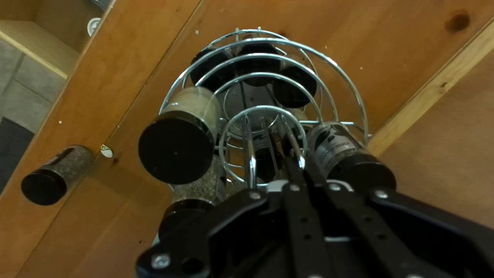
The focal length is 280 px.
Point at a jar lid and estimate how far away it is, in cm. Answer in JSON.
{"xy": [175, 140], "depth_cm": 17.7}
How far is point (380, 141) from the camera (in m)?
0.39
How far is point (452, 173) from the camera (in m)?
0.29
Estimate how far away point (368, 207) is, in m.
0.11
